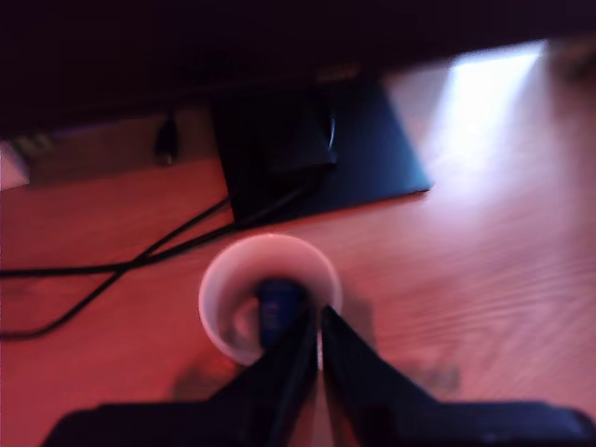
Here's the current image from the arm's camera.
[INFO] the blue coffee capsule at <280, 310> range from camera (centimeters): 28.5
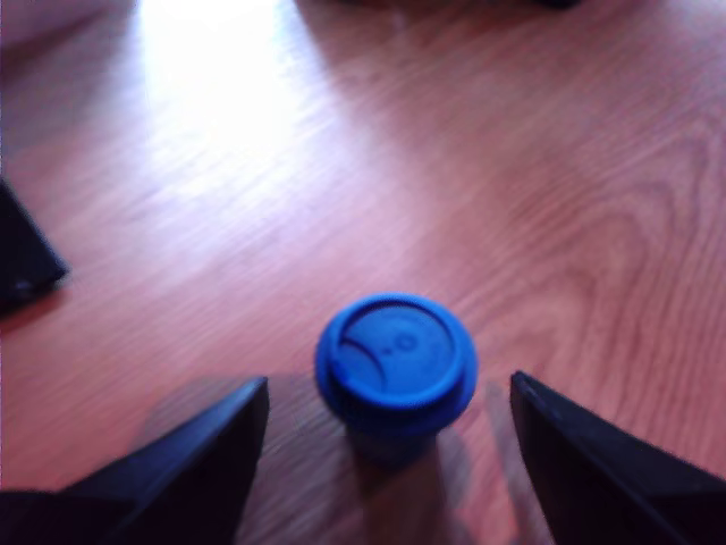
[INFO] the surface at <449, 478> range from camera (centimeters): 13.5
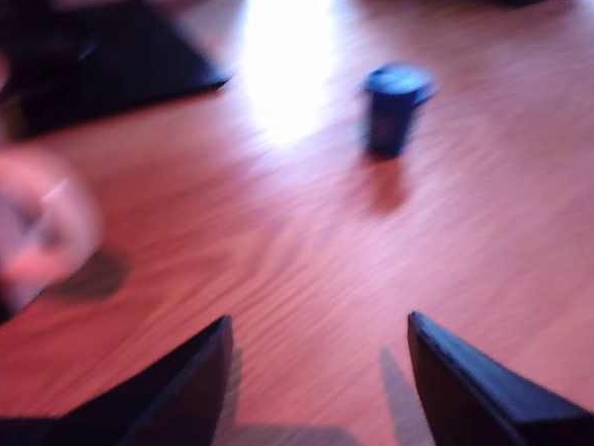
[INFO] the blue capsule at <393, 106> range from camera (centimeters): 23.1
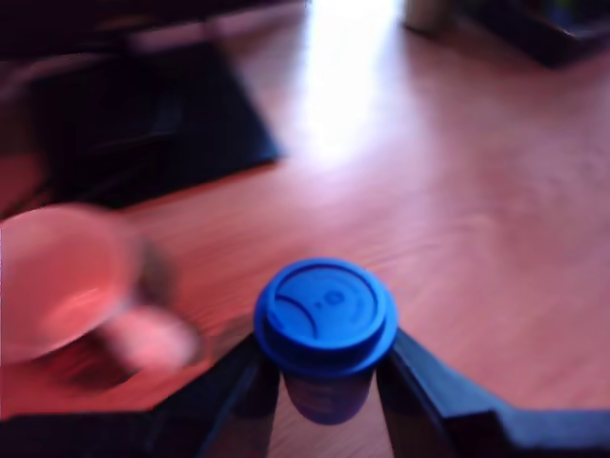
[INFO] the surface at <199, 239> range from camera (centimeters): 30.9
